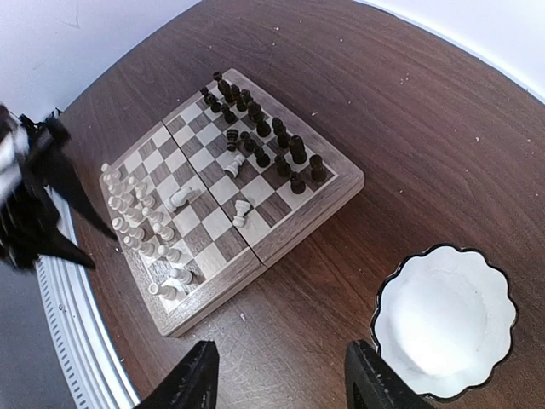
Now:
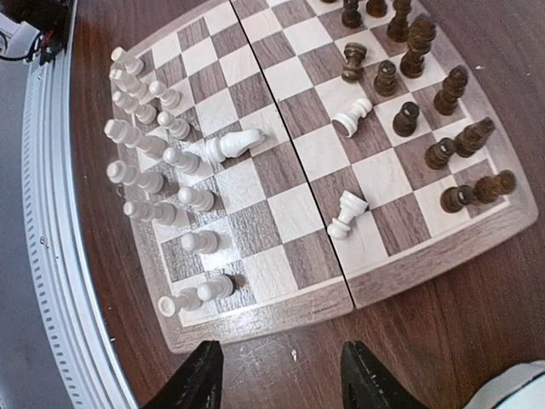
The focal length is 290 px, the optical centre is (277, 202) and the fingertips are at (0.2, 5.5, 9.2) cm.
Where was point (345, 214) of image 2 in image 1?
[240, 211]
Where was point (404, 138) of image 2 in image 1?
[265, 167]
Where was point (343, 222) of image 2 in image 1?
[240, 216]
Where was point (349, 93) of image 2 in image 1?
[233, 156]
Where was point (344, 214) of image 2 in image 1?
[239, 212]
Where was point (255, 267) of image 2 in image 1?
[201, 260]
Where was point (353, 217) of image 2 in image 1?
[245, 213]
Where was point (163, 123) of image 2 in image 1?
[139, 197]
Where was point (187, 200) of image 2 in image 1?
[158, 230]
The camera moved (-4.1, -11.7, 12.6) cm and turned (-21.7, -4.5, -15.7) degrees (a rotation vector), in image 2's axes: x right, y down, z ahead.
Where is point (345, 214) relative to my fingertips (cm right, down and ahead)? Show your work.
Same point in image 1: (240, 211)
Lens distortion: small
Corrected for the turn = (240, 211) rotated by (21.7, 4.5, 15.7) degrees = (276, 90)
Disparity in y = 90 - 214 = -124 px
Pixels from centre = 90 - 202 = -112 px
Depth = (focal length · move down - pixels from centre · move ahead) / disparity = (290 · (-11.7) - (-112) · 12.6) / (-124) = (-3393 - (-1411.2)) / (-124) = -1981.8 / (-124) = 16.0 cm
Right of the camera ≈ 3.9 cm
Down from the camera ≈ 0.7 cm
From the fingertips = (right, down, depth) - fingertips = (3.9, 0.7, 16.0) - (0.2, 5.5, 9.2) = (3.7, -4.8, 6.8) cm
Between the fingers? no
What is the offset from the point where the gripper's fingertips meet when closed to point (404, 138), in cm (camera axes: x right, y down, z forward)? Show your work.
Same point in image 1: (265, 167)
Lens distortion: too large to triangulate
Depth by eye ≈ 16.9 cm
Right of the camera ≈ 8.1 cm
Down from the camera ≈ -4.1 cm
From the fingertips = (right, down, depth) - fingertips = (8.1, -4.1, 16.9) - (0.2, 5.5, 9.2) = (7.9, -9.6, 7.7) cm
Between the fingers? no
